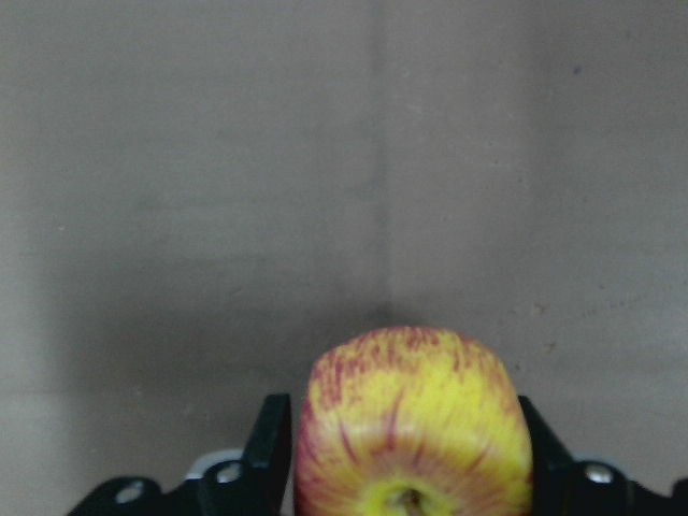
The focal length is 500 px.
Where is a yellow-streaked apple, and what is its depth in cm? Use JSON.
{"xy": [414, 430], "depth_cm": 11.2}
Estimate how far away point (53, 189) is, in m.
0.156
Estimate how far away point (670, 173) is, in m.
0.158
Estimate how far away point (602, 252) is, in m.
0.161
